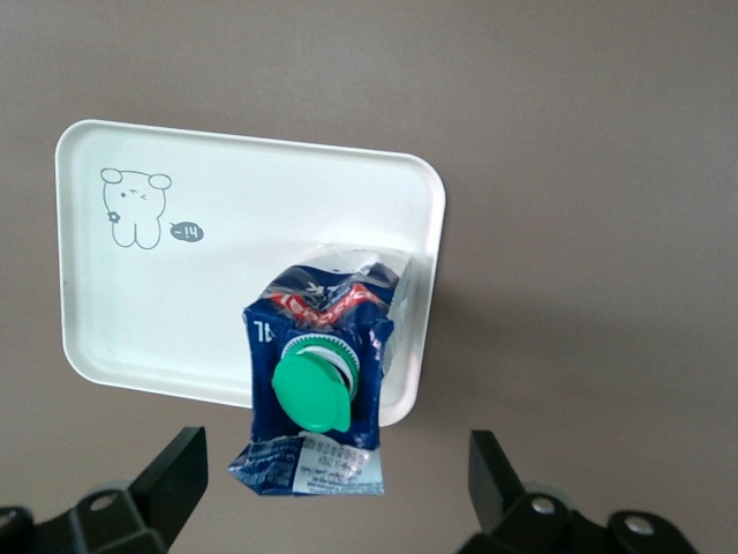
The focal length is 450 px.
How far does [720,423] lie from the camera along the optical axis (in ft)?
1.173

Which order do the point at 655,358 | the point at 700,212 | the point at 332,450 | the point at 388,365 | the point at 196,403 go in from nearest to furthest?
the point at 332,450
the point at 388,365
the point at 700,212
the point at 655,358
the point at 196,403

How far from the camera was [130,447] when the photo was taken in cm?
41.5

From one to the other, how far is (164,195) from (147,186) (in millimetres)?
16

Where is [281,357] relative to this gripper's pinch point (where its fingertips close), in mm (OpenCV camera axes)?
(-23, -31, 2)

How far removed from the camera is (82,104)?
0.354m

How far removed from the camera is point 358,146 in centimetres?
34.1

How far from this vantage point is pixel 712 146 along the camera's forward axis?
1.042 feet

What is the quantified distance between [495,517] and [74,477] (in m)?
0.466

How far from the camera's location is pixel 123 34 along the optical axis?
1.117ft

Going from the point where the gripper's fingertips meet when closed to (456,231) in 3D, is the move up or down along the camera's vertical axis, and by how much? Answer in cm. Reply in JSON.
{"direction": "up", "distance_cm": 9.6}

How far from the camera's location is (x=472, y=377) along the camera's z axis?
0.370 meters

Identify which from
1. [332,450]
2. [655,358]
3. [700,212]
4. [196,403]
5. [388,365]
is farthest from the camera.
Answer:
[196,403]

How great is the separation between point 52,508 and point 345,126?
46.4 centimetres

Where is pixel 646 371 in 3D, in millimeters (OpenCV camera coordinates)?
(220, 74, 355)

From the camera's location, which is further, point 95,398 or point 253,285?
point 95,398

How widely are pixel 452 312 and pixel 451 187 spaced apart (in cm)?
9.8

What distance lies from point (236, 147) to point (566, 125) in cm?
24.9

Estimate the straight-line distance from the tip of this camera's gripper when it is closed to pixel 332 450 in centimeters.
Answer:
1.1

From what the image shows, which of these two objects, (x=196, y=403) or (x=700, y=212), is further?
(x=196, y=403)

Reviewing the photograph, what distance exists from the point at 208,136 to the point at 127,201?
8.9 cm

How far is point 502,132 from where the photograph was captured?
0.329m

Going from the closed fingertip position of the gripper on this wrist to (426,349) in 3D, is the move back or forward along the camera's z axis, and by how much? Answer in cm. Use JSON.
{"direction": "forward", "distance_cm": 20.4}

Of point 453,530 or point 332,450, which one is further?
point 453,530

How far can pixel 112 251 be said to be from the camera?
14.82 inches

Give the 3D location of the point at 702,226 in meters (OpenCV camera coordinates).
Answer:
(0.246, -0.039, 0.329)

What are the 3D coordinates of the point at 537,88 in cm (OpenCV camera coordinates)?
(12.0, -13.8, 32.1)
